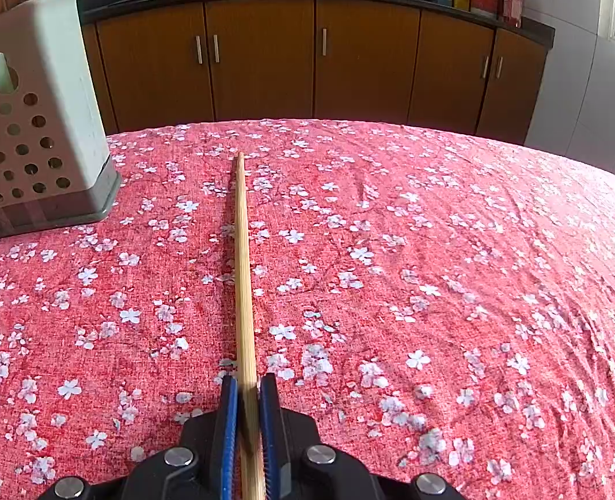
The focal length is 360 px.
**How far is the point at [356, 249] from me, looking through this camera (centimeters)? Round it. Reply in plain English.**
Measured from the camera, the point at [356, 249] is 19 cm away.

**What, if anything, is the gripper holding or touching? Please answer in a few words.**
A thin wooden stick, resembling a chopstick

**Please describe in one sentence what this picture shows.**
A black gripper holds a thin wooden stick, resembling a chopstick, over a red cloth with a white floral pattern, with a perforated light-coloured container to the left and brown cabinets in the background.

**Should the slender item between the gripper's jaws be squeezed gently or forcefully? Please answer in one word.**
Gently

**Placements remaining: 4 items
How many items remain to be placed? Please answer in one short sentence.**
There are 4 items remaining to be placed.

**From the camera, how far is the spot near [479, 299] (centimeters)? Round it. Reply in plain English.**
The camera is separated from the spot near [479, 299] by 17 cm.

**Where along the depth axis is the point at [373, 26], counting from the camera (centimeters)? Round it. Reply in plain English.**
The point at [373, 26] sits 114 cm from the camera.

